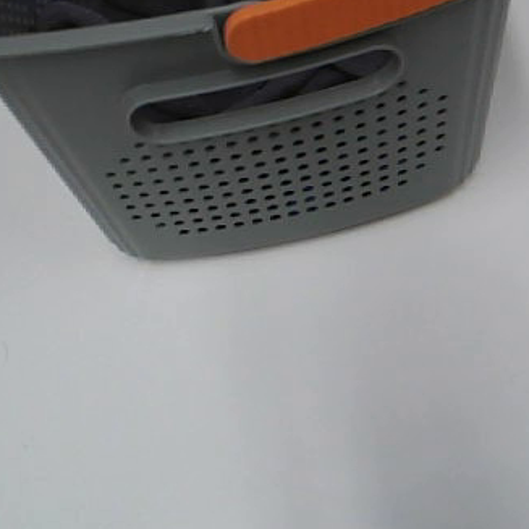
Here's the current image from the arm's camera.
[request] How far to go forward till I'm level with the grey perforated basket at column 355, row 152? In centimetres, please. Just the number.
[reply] 29.0
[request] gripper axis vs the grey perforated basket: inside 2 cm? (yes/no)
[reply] No
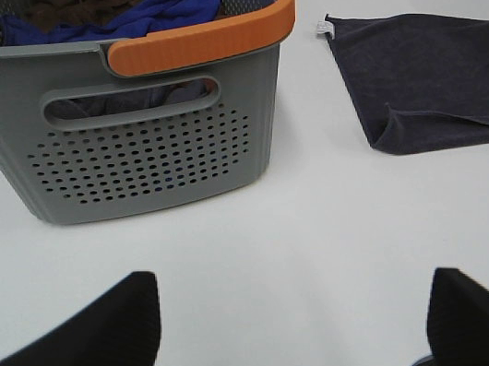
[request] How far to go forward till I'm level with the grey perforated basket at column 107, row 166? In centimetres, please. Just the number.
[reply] 24.8
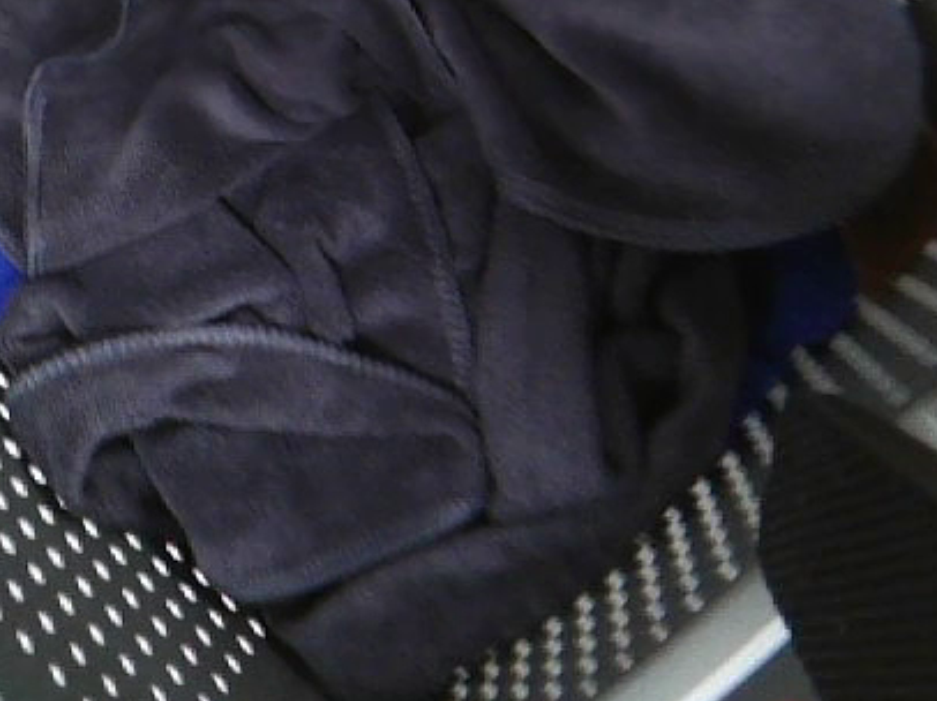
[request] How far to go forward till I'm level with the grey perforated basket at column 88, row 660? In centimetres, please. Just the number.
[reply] 11.2
